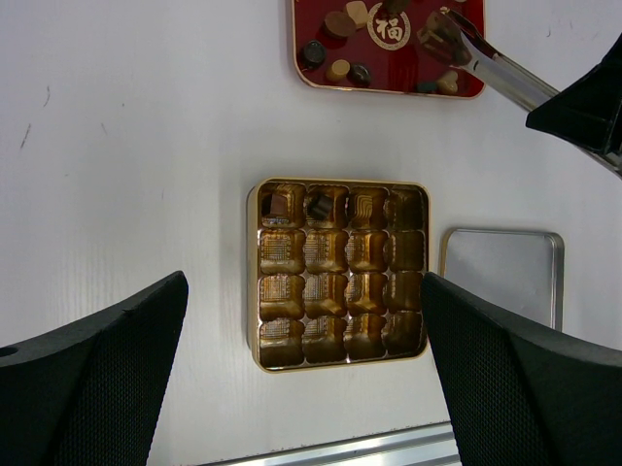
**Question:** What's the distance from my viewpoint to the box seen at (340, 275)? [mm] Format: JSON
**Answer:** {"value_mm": 403}

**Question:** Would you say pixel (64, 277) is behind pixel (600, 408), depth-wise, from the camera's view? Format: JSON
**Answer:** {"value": true}

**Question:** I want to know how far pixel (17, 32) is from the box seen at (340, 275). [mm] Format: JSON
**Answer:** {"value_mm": 371}

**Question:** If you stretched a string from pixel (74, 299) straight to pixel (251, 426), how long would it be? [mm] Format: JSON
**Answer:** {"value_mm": 215}

